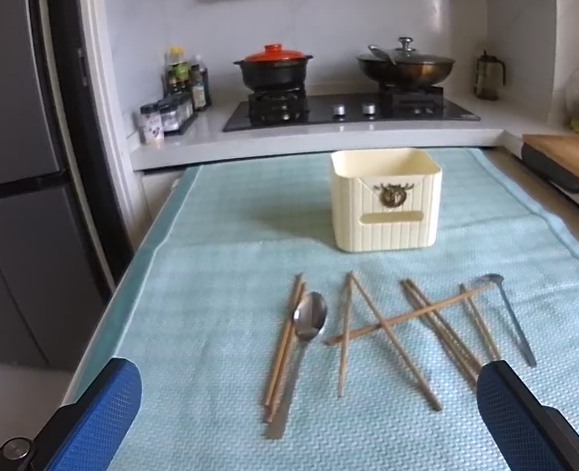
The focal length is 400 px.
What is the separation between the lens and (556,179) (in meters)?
0.74

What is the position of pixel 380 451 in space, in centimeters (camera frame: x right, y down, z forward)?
(8.3, 19.9, 32.6)

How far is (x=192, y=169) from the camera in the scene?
103.2 centimetres

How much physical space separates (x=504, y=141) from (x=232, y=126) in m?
0.78

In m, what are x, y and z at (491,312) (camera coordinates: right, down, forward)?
(0.265, 0.100, 0.474)

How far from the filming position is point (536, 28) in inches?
39.97

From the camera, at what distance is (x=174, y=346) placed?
0.48m

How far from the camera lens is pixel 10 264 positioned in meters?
1.14

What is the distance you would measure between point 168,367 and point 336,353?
0.20m

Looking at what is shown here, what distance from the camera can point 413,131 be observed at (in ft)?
3.29

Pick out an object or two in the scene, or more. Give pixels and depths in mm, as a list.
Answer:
- metal spoon [310, 319]: 483 mm
- lidded wok [404, 68]: 1094 mm
- cream utensil box [386, 199]: 578 mm
- light blue towel [245, 469]: 323 mm
- slim dark-handled ladle-shaped spoon [512, 319]: 455 mm
- red-lidded black pot [272, 68]: 1159 mm

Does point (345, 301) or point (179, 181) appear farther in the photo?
point (179, 181)

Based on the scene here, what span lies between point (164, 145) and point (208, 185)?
253 millimetres

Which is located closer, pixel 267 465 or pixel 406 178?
pixel 267 465

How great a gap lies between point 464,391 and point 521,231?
0.39m

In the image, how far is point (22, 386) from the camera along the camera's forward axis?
132.5 centimetres

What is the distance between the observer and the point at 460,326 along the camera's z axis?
0.46 meters

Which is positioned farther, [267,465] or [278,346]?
[278,346]
